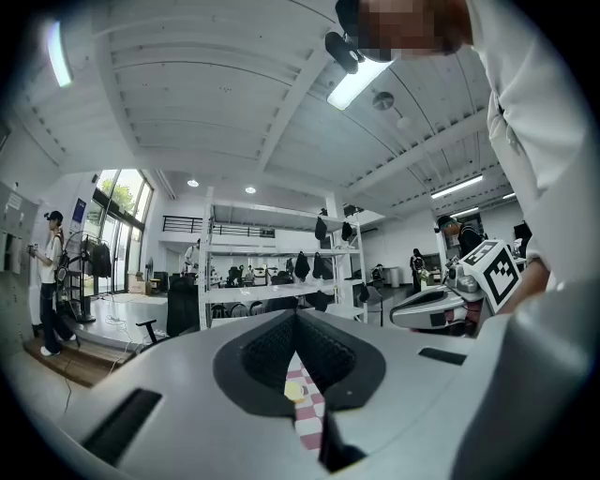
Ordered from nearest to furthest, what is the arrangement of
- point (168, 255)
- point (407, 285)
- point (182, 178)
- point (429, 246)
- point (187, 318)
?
point (187, 318) → point (429, 246) → point (407, 285) → point (182, 178) → point (168, 255)

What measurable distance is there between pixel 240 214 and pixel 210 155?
1150 mm

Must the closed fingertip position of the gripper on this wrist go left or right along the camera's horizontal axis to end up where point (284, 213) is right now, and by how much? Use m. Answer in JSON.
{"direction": "left", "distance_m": 0.167}

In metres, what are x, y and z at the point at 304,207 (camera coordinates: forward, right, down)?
(6.698, 0.235, -1.544)

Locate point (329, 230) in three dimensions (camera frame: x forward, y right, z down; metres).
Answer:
(2.278, 0.494, -0.156)

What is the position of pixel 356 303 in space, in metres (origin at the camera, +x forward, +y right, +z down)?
(2.495, 1.110, 1.235)

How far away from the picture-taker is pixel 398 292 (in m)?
3.616

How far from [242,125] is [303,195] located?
535.1 cm

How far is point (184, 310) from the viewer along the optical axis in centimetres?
121.6

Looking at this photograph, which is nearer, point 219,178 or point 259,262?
point 219,178

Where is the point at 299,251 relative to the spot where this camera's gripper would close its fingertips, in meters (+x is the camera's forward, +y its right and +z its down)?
(1.326, -0.006, 0.070)

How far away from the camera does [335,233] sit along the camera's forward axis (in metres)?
2.539

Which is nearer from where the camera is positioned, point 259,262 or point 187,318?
point 187,318

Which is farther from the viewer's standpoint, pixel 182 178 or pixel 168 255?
pixel 168 255

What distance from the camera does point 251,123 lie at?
1.348 m

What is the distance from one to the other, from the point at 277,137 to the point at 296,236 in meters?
5.805

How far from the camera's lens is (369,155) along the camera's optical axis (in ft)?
6.519

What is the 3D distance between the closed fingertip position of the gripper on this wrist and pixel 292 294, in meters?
1.301

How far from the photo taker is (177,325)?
113.1 centimetres

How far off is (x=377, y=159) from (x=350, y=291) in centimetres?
234.8

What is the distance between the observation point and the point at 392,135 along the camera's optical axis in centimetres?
153.1

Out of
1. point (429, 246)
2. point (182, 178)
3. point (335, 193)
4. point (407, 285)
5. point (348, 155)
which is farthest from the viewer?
point (182, 178)

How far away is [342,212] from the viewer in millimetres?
2671

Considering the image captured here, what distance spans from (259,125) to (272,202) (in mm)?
5336

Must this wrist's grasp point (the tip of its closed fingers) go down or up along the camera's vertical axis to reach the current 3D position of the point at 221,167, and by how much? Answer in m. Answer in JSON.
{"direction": "up", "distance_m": 1.073}

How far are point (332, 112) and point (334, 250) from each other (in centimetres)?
166.1

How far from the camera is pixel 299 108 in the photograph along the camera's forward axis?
4.050 ft
